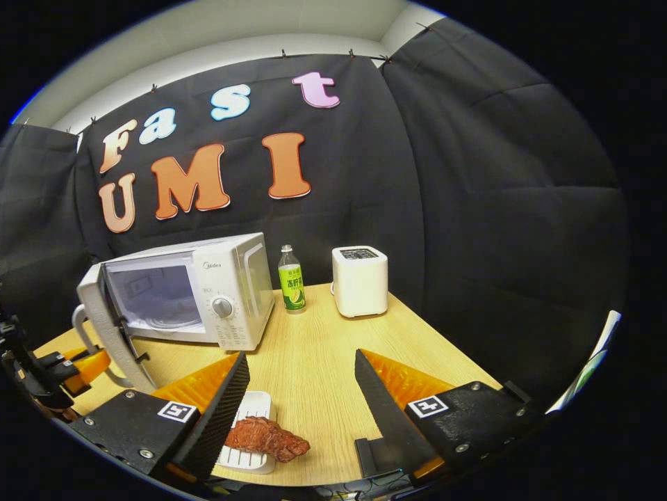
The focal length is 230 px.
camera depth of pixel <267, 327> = 49.6 centimetres
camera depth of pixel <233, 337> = 36.6 centimetres
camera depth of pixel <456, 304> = 74.9 centimetres
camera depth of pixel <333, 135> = 78.3 centimetres
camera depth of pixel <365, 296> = 49.5 centimetres
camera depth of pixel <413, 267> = 90.7 centimetres
